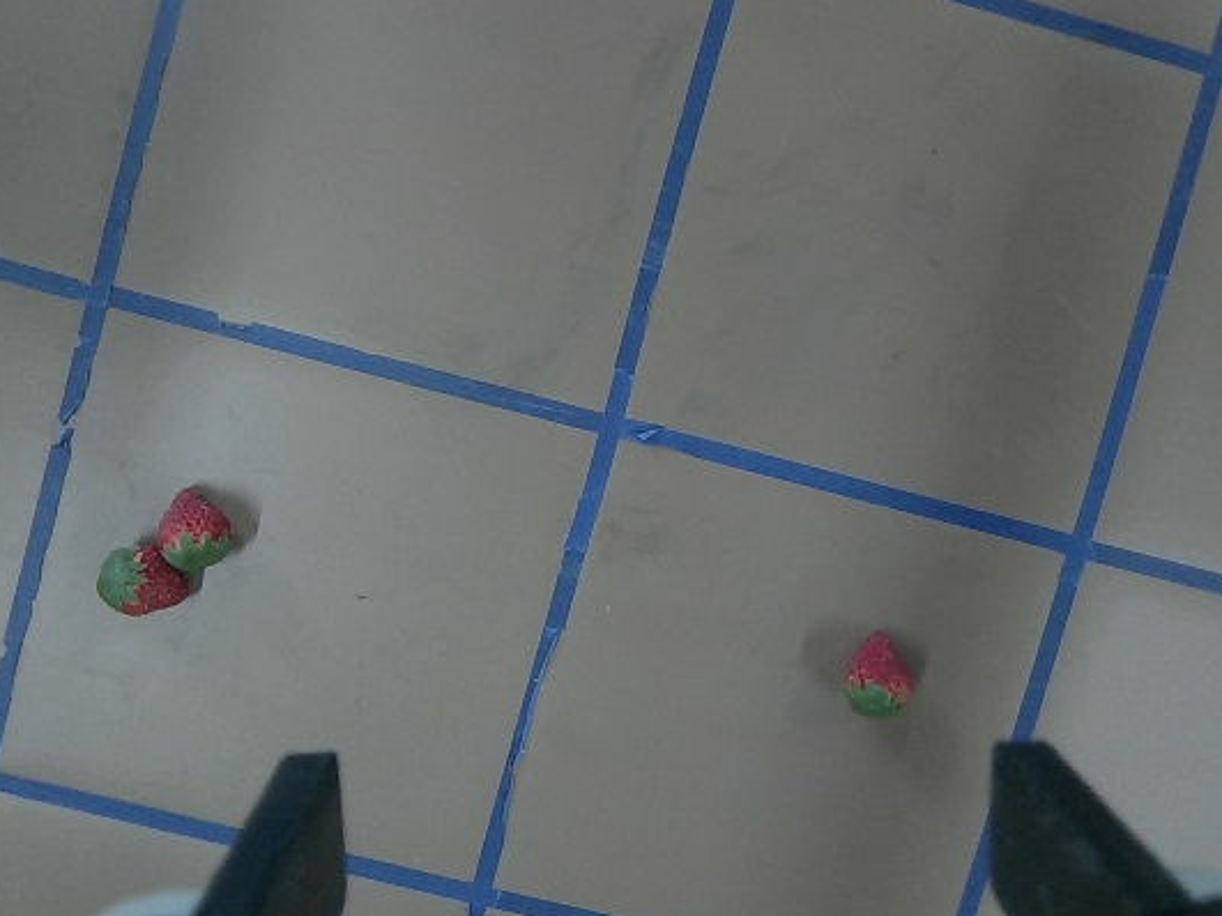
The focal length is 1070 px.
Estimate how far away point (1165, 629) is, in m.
0.53
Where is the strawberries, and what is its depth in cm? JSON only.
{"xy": [880, 673], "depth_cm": 49.6}
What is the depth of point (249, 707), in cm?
50.8
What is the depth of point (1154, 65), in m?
0.51
